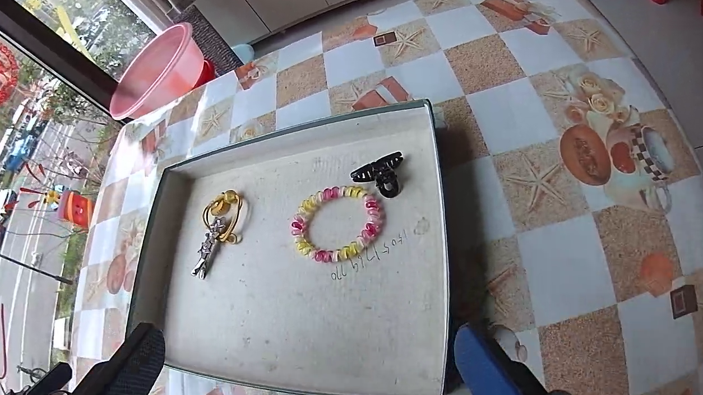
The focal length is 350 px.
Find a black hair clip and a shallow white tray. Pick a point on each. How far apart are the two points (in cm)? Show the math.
Black hair clip: pixel (378, 172), depth ≈ 25.8 cm
Shallow white tray: pixel (272, 316), depth ≈ 26.8 cm
Gap in the image plane ≈ 14.0 cm
Depth gap = 26.8 - 25.8 = 1.0 cm
Total distance = √(gap in the image plane² + depth gap²) = √(14.0² + 1.0²) = 14.0 cm
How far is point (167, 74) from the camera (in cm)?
84.0
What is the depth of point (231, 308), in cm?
29.1
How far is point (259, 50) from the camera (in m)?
1.42
